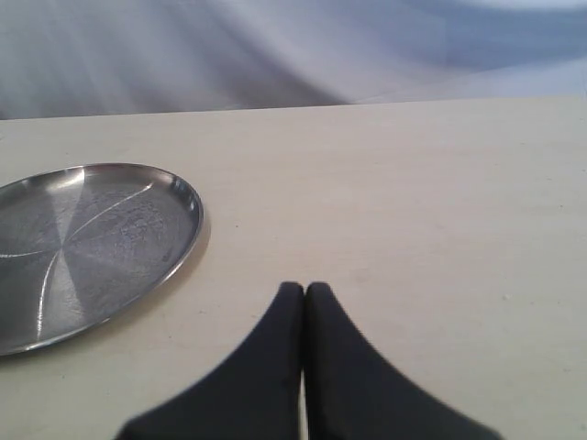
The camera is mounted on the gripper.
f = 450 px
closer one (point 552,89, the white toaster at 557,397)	not in frame
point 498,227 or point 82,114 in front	point 498,227
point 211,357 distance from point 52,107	67cm
